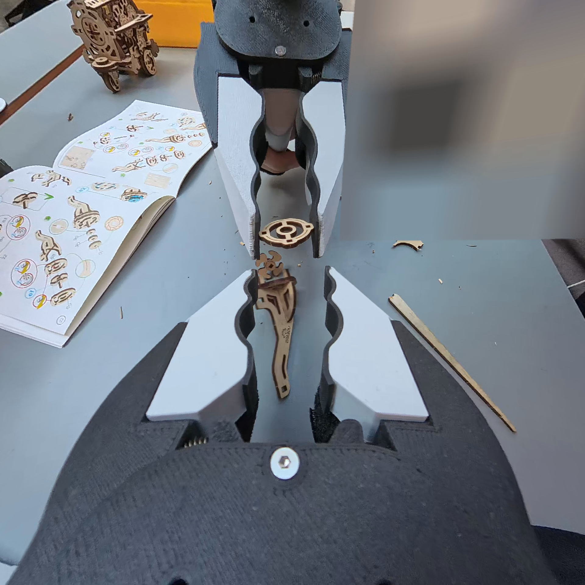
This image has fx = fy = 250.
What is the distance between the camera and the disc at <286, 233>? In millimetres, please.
140 mm
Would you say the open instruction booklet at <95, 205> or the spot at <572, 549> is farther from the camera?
the open instruction booklet at <95, 205>
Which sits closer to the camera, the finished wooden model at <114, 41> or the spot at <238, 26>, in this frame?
the spot at <238, 26>
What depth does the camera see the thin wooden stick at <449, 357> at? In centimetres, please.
16.4 cm
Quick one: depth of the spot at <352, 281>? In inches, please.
7.7 in
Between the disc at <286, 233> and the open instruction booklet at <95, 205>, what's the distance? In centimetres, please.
17.9 cm
